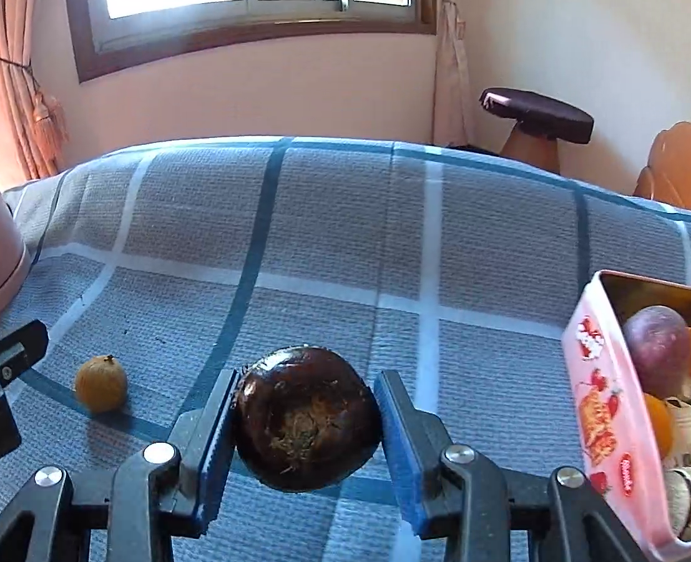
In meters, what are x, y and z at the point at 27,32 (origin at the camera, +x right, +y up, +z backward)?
(-0.650, 0.535, -0.462)

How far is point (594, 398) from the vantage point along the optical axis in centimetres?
14.8

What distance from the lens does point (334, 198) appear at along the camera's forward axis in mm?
236

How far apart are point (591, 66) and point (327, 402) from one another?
2.424 m

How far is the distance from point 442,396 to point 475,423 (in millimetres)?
21

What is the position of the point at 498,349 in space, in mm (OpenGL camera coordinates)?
(83, -36, -194)

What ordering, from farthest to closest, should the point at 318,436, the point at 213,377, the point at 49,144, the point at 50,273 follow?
the point at 49,144
the point at 50,273
the point at 213,377
the point at 318,436

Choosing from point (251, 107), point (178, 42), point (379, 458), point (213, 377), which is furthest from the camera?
point (251, 107)

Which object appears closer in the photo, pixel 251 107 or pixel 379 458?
pixel 379 458

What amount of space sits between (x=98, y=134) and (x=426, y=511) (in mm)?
1092

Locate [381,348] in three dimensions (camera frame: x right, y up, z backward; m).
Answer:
(0.019, -0.034, -0.192)

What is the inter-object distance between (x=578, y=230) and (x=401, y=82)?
72.50 inches

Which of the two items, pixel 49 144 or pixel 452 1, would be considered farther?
pixel 452 1

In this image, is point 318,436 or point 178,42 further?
point 178,42

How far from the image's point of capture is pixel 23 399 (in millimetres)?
144

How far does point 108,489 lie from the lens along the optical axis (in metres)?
0.061

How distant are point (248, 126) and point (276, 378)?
127.7cm

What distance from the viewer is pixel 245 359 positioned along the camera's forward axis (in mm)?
185

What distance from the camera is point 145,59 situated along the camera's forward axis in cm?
81.1

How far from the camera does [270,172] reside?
0.244m

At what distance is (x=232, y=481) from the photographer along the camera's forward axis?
135 mm

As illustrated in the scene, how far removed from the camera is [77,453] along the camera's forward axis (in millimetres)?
132

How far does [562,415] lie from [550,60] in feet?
7.730
